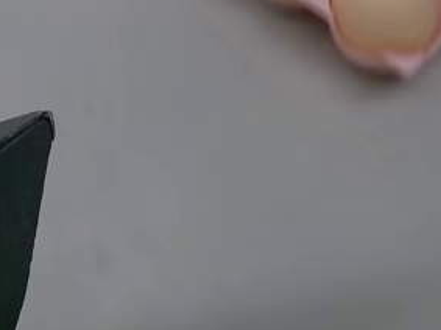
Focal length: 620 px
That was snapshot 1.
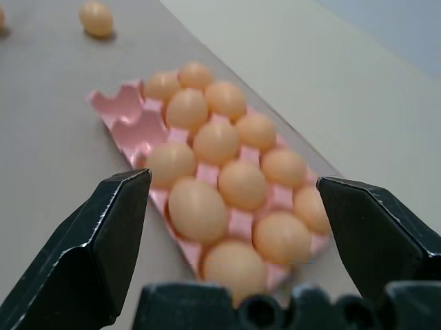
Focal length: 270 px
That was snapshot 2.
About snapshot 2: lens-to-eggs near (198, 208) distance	18 cm
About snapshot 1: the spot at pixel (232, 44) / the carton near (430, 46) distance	7 cm
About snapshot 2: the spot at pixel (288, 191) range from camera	22 cm
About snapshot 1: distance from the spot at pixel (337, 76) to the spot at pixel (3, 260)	19 cm
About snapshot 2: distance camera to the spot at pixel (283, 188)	23 cm
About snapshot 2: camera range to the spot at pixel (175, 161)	21 cm
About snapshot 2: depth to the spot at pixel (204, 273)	18 cm
